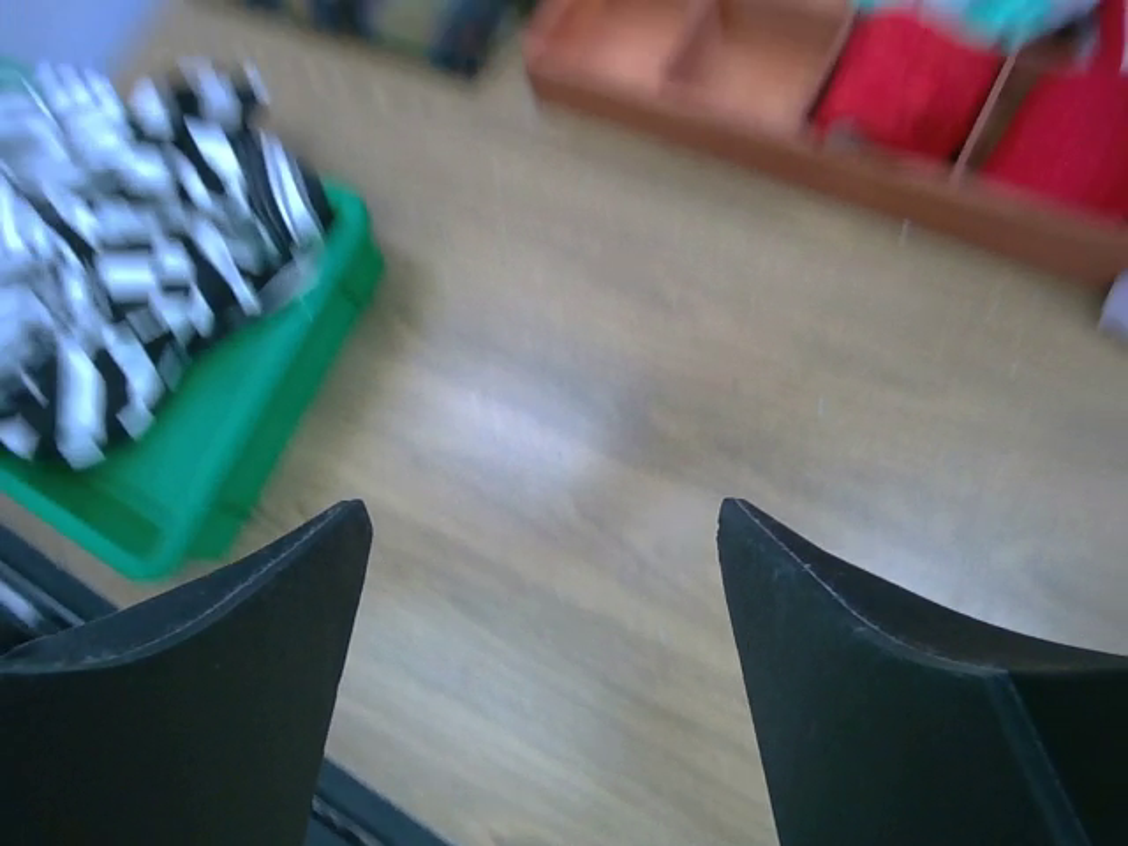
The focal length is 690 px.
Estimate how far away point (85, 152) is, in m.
0.441
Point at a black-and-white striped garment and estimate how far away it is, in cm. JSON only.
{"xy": [163, 221], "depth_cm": 45.4}
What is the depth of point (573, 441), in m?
0.400
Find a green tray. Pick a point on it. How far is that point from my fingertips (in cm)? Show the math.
Where the fingertips would meet: at (540, 518), depth ≈ 14.9 cm
Green tray: at (154, 519), depth ≈ 44.3 cm
Ahead = object depth - fingertip depth = 44.3 - 14.9 = 29.4 cm
Right of the fingertips ≈ -26.2 cm
Down from the fingertips ≈ 4.0 cm
Straight-line distance = √(ahead² + right² + down²) = √(29.4² + (-26.2)² + 4.0²) = 39.6 cm
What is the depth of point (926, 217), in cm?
36.9
